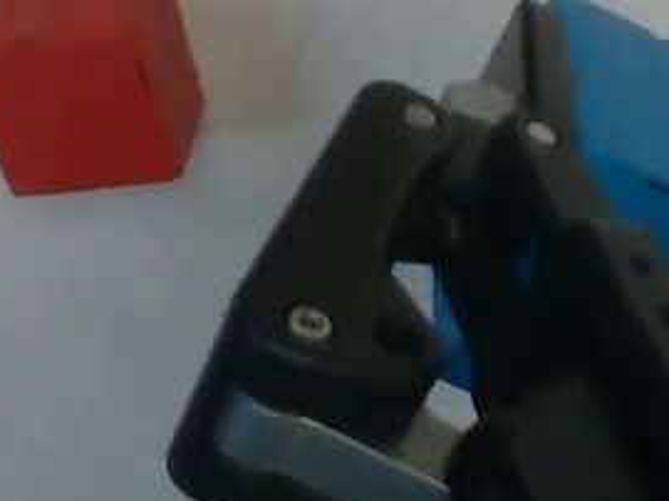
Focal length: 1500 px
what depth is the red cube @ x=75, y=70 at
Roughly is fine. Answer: Approximately 0.42 m.
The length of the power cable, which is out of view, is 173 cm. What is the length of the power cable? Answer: The power cable is 173 cm long.
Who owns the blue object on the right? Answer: The owner of the blue object cannot be determined from the photo.
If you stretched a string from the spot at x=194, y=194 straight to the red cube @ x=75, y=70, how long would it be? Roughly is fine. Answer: They're about 0.09 m apart.
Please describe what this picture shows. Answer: The picture shows a black mechanical gripper with metal screws above a pale surface, with a red block at the upper left and a blue object partly hidden behind the gripper on the right.
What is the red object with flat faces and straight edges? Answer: It is a red block.
